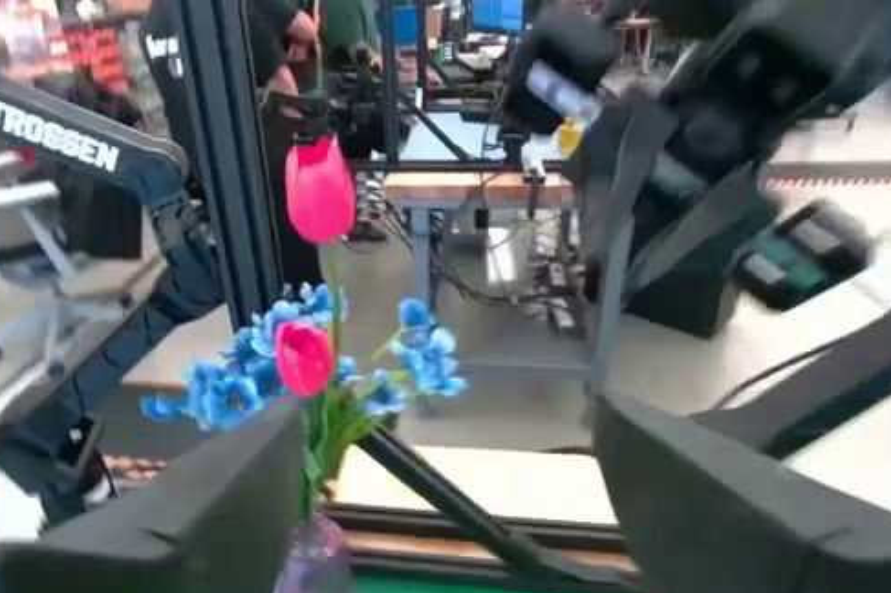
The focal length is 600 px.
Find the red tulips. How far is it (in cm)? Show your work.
Pixel: (304, 357)
Edge pixels: (303, 321), (303, 398)
Span in the image = 398 - 321 = 77 px
Actual span: about 4.3 cm
Distance from the camera = focal length * actual span / span in the image = 600 * 4.3 / 77 = 33.5 cm
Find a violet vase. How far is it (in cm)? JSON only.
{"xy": [317, 584], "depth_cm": 47.7}
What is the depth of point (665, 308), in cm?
253.7
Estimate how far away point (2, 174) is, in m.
2.361
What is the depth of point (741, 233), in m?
0.259
